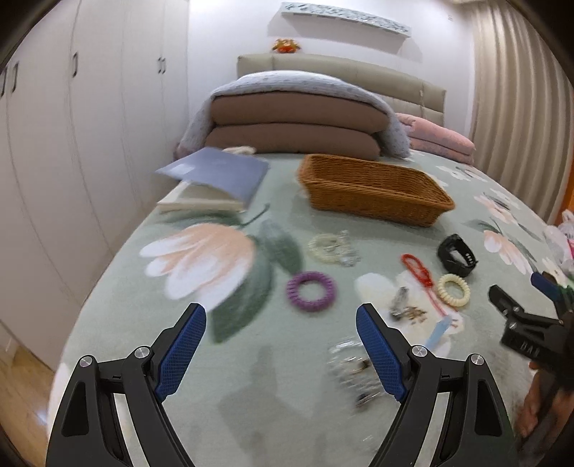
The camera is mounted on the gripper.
Is it the case that the spot at (286, 431) is closer to the camera than the spot at (373, 114)? (yes/no)
=> yes
Can you tell me whether the spot at (246, 228) or the spot at (343, 318) is closer to the camera?
=> Closer: the spot at (343, 318)
So how far away from us is the spot at (115, 199) in this picture?
=> It's roughly 37.3 inches from the lens.
The spot at (281, 408) is how far from the camera?
=> That's 5.4 inches.
Roughly how far is the spot at (343, 318) from the spot at (246, 228) in the actual scene?
=> Around 7.7 inches.
How far is the spot at (393, 334) from me, looking through this camera?
=> The spot at (393, 334) sits about 3.2 inches away.
Judging from the image, how far is the spot at (281, 408) from the spot at (393, 334)?
=> My estimate is 4.5 inches.
How distant is the spot at (373, 114) from the spot at (115, 199)?
=> Close to 51.3 inches.
